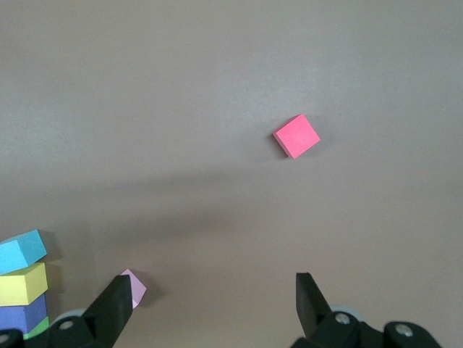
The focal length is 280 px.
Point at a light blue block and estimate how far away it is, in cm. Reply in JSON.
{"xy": [22, 250], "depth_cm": 54.5}
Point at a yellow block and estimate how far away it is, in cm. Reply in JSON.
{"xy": [23, 286], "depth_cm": 55.2}
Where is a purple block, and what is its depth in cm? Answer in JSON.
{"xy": [23, 318], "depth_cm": 56.0}
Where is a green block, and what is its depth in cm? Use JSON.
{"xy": [42, 322], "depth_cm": 61.0}
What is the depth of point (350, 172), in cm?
57.1
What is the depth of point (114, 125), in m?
0.564
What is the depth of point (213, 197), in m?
0.584
